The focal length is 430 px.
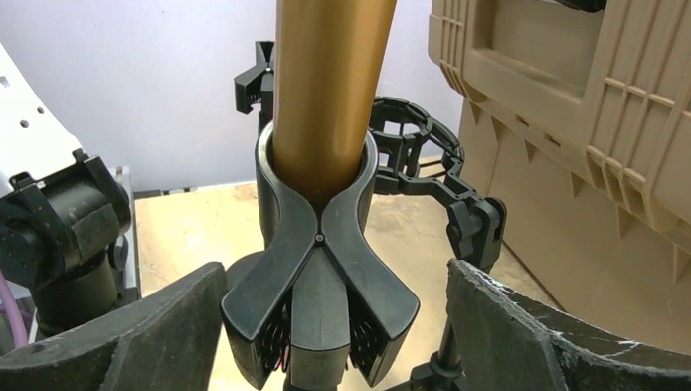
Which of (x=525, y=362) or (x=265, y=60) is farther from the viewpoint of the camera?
(x=265, y=60)

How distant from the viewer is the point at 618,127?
27.1 centimetres

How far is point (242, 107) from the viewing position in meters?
0.32

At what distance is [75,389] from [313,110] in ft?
0.30

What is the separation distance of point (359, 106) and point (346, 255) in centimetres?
4.5

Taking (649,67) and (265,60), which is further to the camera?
(265,60)

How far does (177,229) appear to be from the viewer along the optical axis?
527mm

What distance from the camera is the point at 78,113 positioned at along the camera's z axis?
581 mm

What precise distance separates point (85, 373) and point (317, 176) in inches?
3.72

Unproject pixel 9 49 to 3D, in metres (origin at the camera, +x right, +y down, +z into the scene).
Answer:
(-0.410, -0.178, 0.523)

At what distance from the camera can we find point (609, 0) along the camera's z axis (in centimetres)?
26.6

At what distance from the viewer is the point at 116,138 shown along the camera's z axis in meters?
0.61

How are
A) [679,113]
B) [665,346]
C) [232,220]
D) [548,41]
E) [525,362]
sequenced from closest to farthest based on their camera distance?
[525,362]
[679,113]
[665,346]
[548,41]
[232,220]

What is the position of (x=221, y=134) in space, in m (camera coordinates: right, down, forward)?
(-0.192, -0.093, 0.666)

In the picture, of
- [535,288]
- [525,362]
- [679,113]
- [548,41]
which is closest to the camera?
[525,362]

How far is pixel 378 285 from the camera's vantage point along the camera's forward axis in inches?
4.75

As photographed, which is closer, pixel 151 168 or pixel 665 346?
pixel 665 346

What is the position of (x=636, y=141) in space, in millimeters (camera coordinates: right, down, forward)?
(173, -32, 259)

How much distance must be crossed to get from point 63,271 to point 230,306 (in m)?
0.26

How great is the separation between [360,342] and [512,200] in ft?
1.41

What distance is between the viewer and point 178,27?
1.906 feet

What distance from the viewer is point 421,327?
412mm

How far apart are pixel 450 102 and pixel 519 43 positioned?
0.41 metres
